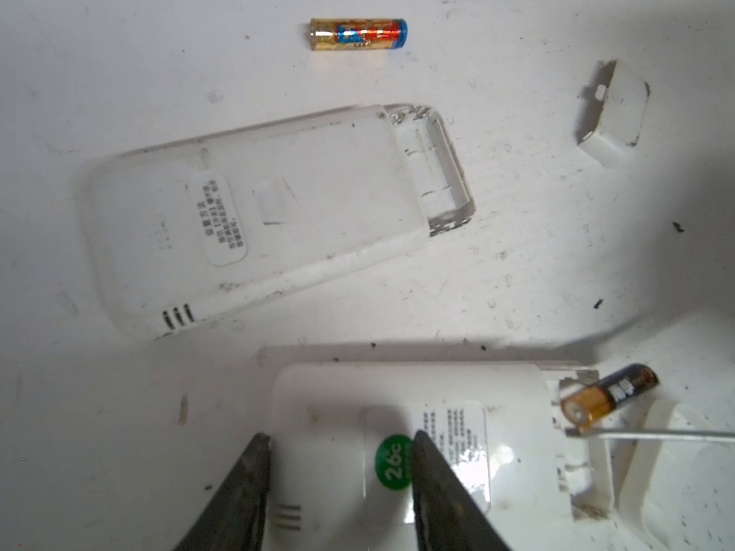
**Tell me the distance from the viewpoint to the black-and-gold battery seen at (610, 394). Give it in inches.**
approx. 4.9 inches

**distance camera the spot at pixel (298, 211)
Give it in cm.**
approx. 10.1 centimetres

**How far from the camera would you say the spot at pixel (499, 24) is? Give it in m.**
approx. 0.163 metres

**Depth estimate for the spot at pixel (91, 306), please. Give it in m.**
approx. 0.091 metres

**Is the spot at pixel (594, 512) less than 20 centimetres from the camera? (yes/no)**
yes

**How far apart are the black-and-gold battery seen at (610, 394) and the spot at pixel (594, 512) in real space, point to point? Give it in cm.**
approx. 4.0 centimetres

